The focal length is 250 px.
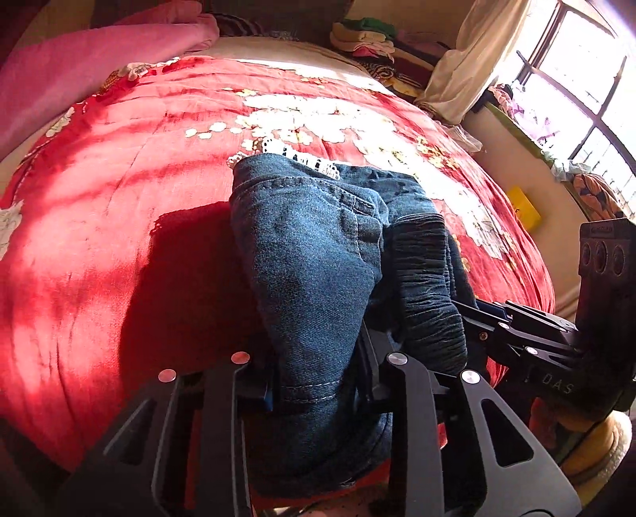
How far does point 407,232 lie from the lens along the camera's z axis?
135 millimetres

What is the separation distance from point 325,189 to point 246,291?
0.258ft

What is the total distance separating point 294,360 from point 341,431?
0.113 ft

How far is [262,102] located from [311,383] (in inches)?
14.63

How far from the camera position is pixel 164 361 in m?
0.109

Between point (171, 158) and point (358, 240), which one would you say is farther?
point (171, 158)

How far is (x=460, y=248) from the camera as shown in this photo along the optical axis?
0.253 m

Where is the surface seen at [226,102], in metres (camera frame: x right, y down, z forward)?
(-0.129, -0.214, 0.281)

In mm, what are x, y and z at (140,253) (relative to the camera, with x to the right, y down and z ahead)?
(-121, 0, 136)

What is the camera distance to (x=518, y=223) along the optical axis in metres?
0.406

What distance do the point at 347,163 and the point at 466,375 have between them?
0.838 feet

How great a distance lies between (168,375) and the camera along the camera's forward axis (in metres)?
0.064

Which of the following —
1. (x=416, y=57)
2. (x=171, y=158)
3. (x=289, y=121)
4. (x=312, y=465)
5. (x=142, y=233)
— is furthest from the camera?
(x=416, y=57)

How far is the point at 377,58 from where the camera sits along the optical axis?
4.021ft

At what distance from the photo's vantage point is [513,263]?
0.946 ft

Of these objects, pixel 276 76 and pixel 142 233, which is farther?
pixel 276 76

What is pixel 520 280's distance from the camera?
269mm
